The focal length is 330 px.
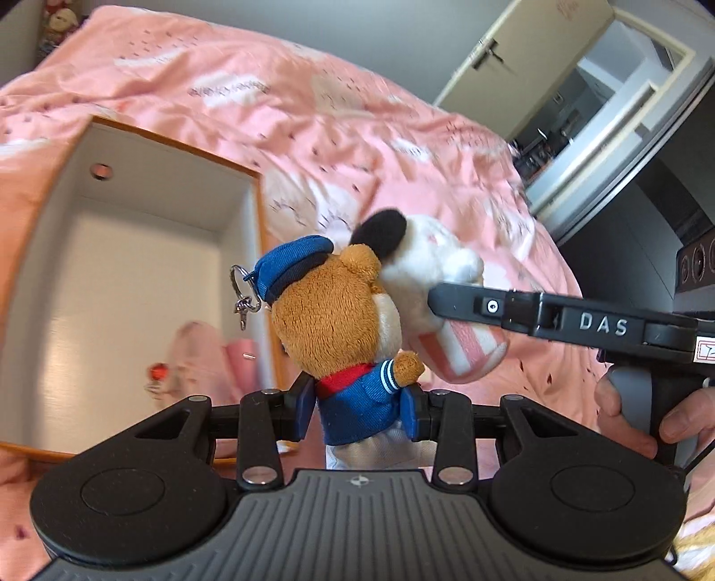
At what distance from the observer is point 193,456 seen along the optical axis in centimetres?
6.1

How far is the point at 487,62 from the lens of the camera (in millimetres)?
1664

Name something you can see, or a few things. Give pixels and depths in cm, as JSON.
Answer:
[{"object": "pink plush", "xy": [195, 358], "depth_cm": 25.0}, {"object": "brown bear plush", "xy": [345, 322], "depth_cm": 12.6}, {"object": "open white box", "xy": [133, 276], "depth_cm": 30.1}, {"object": "door", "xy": [536, 57], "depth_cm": 163.1}, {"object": "dog plush", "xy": [428, 287], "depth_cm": 17.4}]

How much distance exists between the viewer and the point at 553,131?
388.9cm

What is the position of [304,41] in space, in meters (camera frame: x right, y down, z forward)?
(-0.322, -1.495, 1.503)

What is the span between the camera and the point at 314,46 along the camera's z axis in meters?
1.544

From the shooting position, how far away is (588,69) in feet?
9.586

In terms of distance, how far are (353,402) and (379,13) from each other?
2.138 meters

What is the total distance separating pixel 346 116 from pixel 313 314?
0.857m

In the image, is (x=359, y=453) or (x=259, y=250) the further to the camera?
(x=259, y=250)

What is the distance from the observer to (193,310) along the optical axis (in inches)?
13.32

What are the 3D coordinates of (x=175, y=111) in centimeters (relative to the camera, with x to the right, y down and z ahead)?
(-33.2, -33.7, 46.8)

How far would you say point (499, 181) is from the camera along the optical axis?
1073mm

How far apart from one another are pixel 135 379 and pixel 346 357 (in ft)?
0.819

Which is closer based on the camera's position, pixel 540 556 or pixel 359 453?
pixel 540 556

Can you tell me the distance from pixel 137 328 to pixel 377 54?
6.843 feet

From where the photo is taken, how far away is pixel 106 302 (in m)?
0.266

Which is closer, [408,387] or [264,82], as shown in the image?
[408,387]
